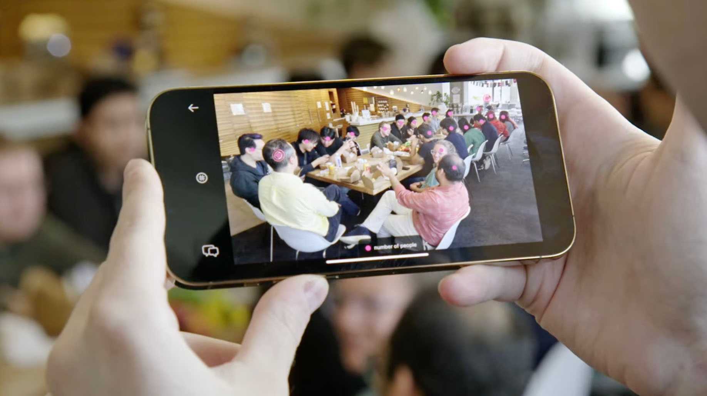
Set the gripper width for the smartphone: how wide is it, in meters? Answer in JSON.
Answer: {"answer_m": 0.071}
please estimate depth for the smartphone
[meters] Answer in JSON.
Answer: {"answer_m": 0.326}
Along whichever side is longest, how long is the smartphone, in meters? Answer in JSON.
Answer: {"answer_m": 0.148}
